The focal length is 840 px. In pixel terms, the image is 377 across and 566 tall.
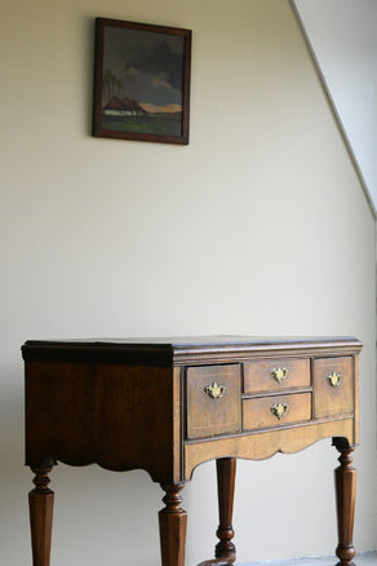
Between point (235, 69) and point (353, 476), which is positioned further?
point (235, 69)

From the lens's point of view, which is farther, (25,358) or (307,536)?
(307,536)

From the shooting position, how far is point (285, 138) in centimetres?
387

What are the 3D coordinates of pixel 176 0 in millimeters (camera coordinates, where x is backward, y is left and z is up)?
(-3688, 53, 1213)

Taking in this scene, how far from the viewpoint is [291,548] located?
374 centimetres

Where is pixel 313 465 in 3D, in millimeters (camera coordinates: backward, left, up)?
(-3836, -574, -841)

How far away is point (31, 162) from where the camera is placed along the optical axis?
11.1ft

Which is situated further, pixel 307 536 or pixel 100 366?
pixel 307 536

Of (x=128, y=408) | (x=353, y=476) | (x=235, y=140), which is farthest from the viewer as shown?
(x=235, y=140)

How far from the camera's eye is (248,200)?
12.4 ft

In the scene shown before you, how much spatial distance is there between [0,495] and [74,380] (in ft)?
3.06

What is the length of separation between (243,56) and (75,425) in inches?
78.3

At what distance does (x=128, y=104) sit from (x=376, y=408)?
1.81 meters

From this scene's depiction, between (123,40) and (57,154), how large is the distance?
56cm

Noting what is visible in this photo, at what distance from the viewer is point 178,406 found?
7.78ft

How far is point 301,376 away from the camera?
290 centimetres

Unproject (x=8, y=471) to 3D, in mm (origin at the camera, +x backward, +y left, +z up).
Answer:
(-3288, 714, -744)

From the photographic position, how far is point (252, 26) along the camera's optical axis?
151 inches

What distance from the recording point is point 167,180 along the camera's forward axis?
143 inches

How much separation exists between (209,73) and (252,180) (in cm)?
50

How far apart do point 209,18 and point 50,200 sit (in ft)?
3.62

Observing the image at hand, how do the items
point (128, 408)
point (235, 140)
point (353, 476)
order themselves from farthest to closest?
point (235, 140), point (353, 476), point (128, 408)

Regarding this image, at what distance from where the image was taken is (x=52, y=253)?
3.40 meters
